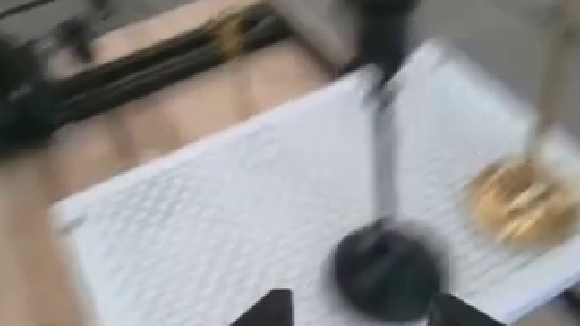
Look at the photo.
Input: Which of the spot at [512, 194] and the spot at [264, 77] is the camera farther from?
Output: spot at [264, 77]
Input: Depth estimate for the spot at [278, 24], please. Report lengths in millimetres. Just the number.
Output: 797
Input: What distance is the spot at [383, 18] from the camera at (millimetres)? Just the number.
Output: 213
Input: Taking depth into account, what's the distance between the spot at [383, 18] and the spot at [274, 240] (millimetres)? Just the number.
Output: 181
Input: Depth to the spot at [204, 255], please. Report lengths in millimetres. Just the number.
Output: 356
